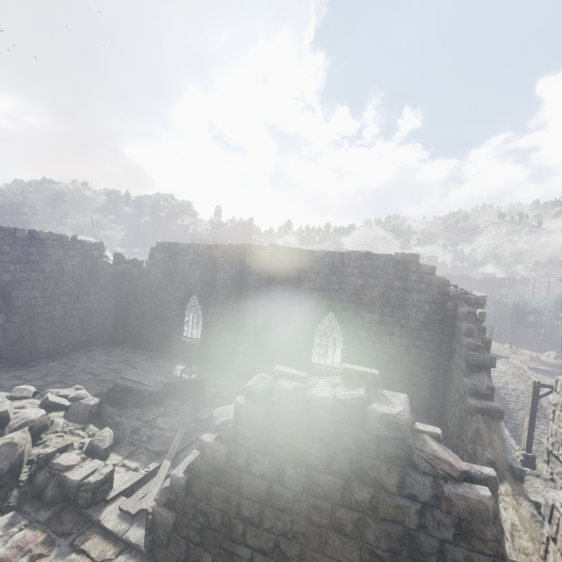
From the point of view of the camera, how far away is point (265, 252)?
47.8 ft

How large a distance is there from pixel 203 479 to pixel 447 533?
12.4 feet

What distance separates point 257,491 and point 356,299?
32.7 ft

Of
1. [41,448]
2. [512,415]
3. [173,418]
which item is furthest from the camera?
[512,415]

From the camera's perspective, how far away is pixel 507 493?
19.6 feet

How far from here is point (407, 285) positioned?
12.6 meters

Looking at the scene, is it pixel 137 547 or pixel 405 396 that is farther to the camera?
pixel 137 547

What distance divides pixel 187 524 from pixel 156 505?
2.37 feet

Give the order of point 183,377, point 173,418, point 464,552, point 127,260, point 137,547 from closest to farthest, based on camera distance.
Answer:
point 464,552 < point 137,547 < point 173,418 < point 183,377 < point 127,260

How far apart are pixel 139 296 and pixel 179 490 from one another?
15.4 metres

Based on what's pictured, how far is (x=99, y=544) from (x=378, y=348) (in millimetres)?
11203

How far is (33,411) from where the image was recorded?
8.23m

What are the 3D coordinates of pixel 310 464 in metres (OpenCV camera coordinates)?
(0.45, 2.79, 4.28)

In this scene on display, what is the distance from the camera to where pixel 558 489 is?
35.9ft

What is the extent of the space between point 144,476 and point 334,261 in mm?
10747

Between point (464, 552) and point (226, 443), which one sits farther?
point (226, 443)

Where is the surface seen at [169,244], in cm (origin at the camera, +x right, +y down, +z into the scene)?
(-685, -223, 1719)

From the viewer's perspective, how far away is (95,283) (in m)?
16.8

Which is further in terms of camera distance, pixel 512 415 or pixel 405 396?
pixel 512 415

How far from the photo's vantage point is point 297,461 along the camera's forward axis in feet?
14.3

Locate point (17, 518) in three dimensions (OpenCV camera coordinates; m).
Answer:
(-5.63, 5.07, 5.99)

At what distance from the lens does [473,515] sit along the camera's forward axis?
11.6ft

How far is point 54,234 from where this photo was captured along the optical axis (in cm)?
1458
